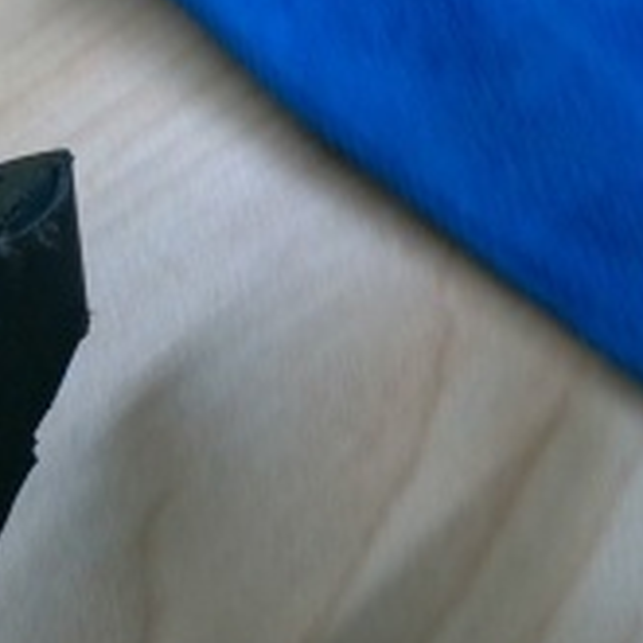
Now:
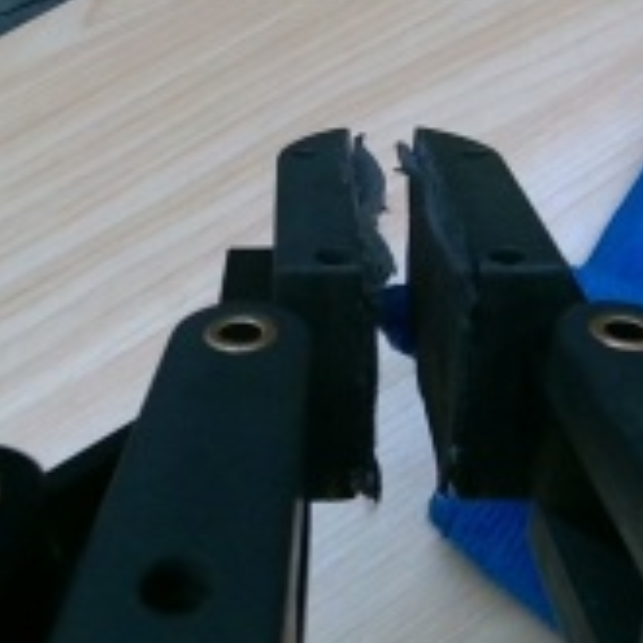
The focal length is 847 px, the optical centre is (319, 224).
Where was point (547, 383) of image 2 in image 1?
on the gripper
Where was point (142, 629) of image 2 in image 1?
on the gripper
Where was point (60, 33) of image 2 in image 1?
out of view
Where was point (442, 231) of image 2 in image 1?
on the gripper
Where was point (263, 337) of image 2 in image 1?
on the gripper
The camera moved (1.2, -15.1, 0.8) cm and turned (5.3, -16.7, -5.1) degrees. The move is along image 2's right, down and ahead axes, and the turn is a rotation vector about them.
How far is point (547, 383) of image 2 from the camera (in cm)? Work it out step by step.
In image 1: it moves with the camera, so can't triangulate
Estimated depth ~ 8.1 cm
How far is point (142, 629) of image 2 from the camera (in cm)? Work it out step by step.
In image 1: it moves with the camera, so can't triangulate
Estimated depth ~ 4.9 cm
